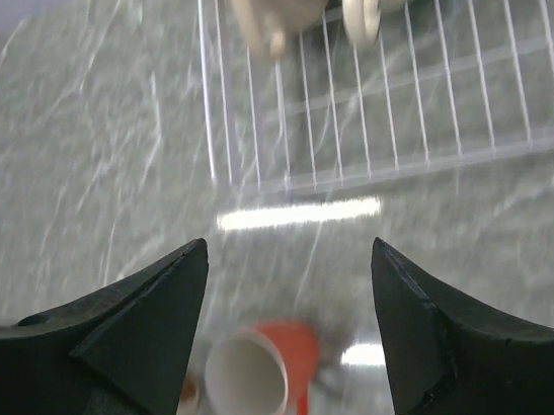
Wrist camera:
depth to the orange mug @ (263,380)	39.5 centimeters
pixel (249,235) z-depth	46.4 centimeters
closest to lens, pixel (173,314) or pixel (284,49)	pixel (173,314)
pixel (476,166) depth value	35.8 centimeters
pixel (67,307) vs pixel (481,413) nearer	pixel (481,413)
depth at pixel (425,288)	9.4 centimeters
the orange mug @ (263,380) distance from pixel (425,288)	34.0 centimeters
